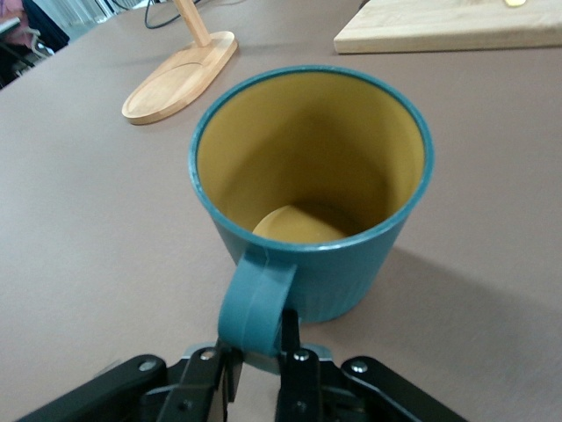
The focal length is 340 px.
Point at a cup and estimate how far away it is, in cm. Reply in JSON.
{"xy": [311, 157], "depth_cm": 17.5}
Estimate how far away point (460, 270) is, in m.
0.177
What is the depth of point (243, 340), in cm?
10.5
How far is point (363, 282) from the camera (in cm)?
14.2
